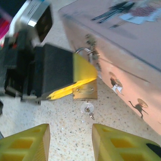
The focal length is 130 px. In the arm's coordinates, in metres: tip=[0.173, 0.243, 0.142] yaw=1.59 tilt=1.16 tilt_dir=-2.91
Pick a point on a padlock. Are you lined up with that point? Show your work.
Padlock: at (86, 91)
Going straight down, the gripper lands at: (111, 156)
Gap right in the image ≈ 0.001 m
Gap up in the image ≈ 0.057 m
Image right, in the arm's axes = (cos(yaw), sin(yaw)) = (cos(1.59), sin(1.59)) = (-0.019, 1.000)
Image up, in the arm's axes = (-sin(yaw), cos(yaw)) = (-1.000, -0.019)
Move = gap right * image right + gap up * image up = 0.001 * (-0.019, 1.000) + 0.057 * (-1.000, -0.019) = (-0.057, 0.000) m
Goal = tip + move = (0.173, 0.243) + (-0.057, 0.000) = (0.116, 0.243) m
Length of the move = sqrt((-0.057)^2 + 0.000^2) = 0.057 m
Lined up (within 0.02 m)? 0.057 >= 0.02, so no
